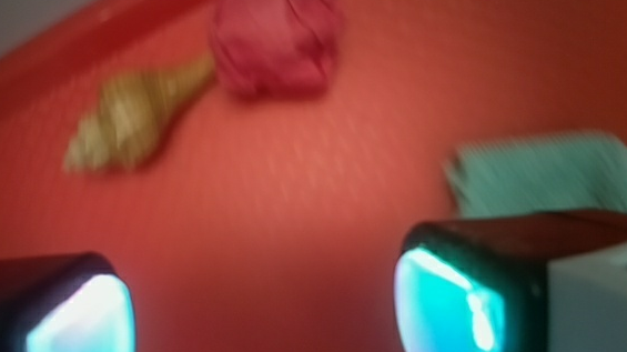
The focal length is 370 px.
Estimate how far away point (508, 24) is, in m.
0.141
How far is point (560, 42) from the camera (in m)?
0.138
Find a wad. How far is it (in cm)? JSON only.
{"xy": [272, 27], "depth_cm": 11.9}
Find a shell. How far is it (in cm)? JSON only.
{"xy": [130, 121], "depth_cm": 13.2}
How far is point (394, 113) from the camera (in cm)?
14.2
